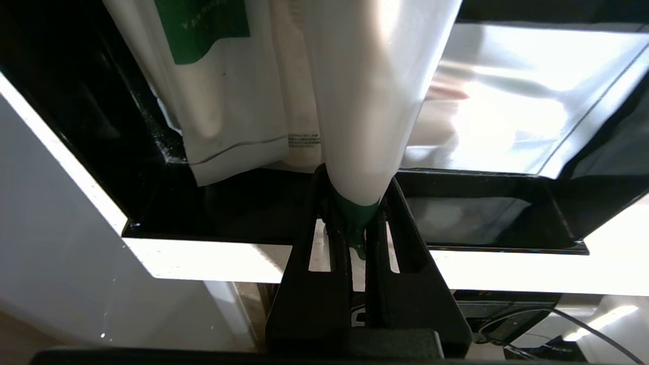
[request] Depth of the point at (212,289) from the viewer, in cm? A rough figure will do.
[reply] Depth: 76 centimeters.
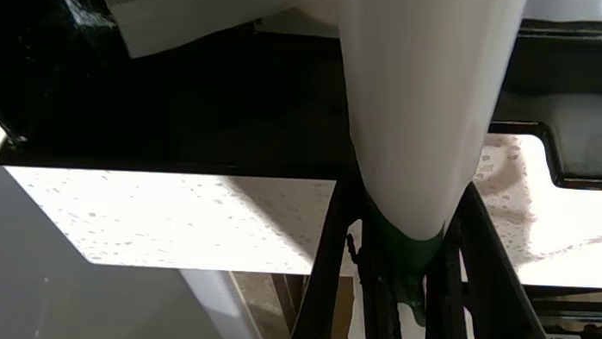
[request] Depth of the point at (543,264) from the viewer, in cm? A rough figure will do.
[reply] Depth: 25 centimeters.
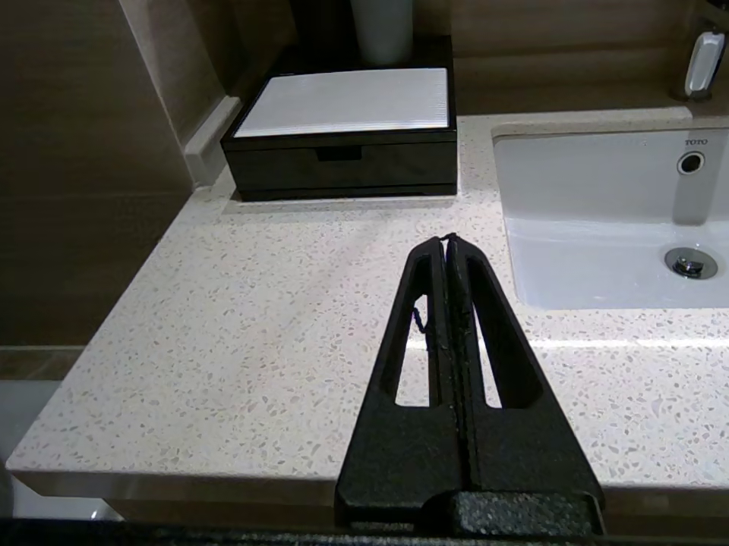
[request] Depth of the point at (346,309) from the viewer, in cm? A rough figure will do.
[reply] Depth: 37 centimeters.
